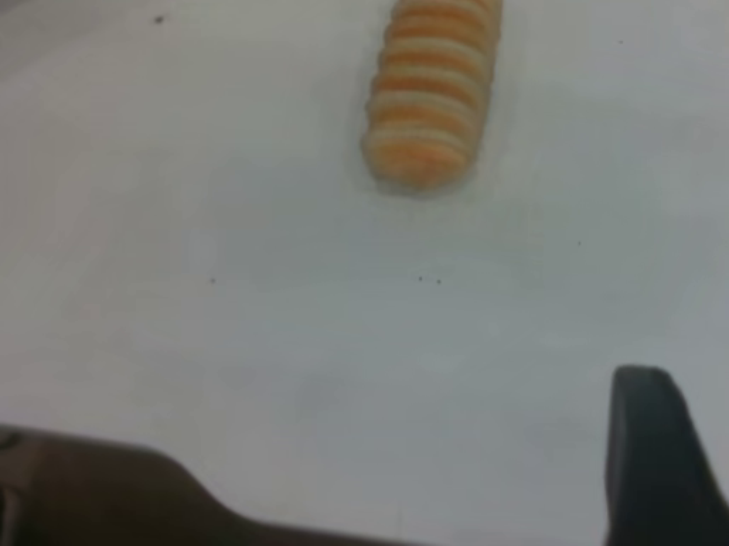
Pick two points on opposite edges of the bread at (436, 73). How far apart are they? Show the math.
True size ≈ 6.4 cm
Endpoints: (377, 61), (491, 84)
Size in pixels = √((491 - 377)² + (84 - 61)²) = 116 px
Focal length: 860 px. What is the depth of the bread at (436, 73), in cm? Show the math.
Distance = focal length × true size / size in pixels = 860 × 6.4 / 116 = 47.4 cm
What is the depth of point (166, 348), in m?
0.430
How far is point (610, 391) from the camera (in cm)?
42.6
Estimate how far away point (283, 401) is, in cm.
42.0
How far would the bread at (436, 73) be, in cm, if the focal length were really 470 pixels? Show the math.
Distance = focal length × true size / size in pixels = 470 × 6.4 / 116 = 25.9 cm
